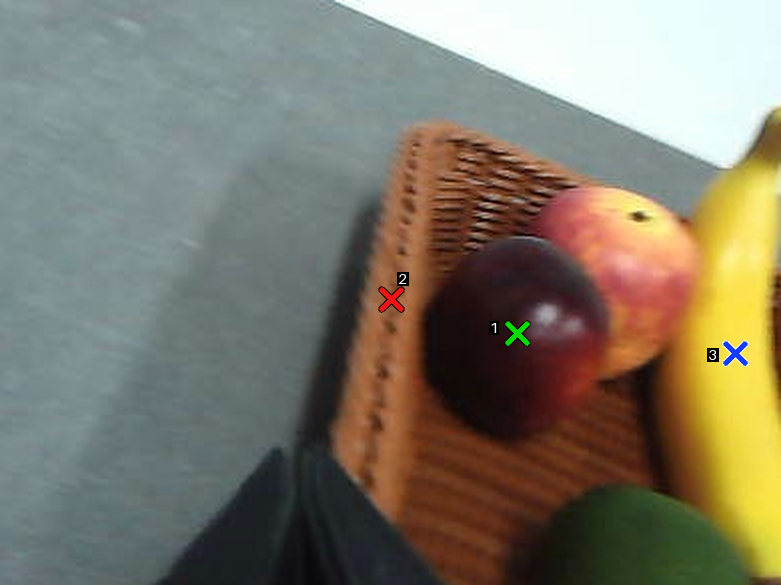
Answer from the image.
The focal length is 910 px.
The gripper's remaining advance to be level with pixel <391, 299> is 5.7 inches.
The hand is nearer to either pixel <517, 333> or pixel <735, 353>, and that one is pixel <517, 333>.
